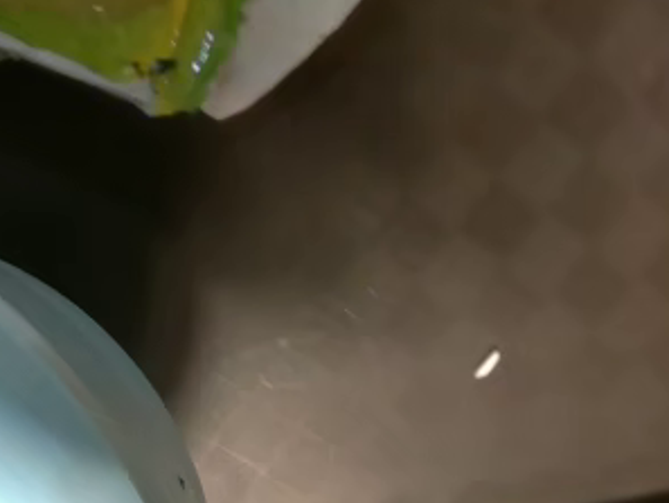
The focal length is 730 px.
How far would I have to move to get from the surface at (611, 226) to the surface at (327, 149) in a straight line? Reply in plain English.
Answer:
My estimate is 5.8 centimetres.
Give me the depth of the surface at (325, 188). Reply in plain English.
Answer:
14.0 centimetres, roughly.
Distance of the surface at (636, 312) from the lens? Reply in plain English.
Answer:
That's 15.8 centimetres.
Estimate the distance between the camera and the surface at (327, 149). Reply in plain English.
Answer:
Estimated at 13.9 centimetres.
